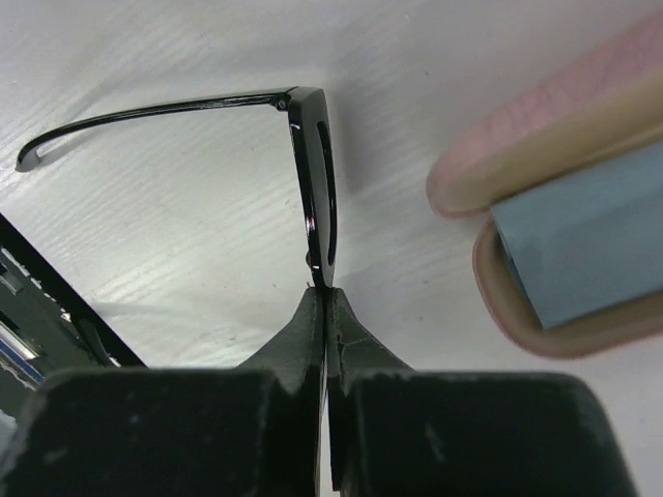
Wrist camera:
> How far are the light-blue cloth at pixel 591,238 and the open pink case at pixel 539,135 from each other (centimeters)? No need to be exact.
About 6 cm.
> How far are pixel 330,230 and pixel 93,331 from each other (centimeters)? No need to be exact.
About 17 cm.
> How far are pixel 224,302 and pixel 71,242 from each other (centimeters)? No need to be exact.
About 8 cm.
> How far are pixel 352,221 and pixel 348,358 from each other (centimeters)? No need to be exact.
About 10 cm.
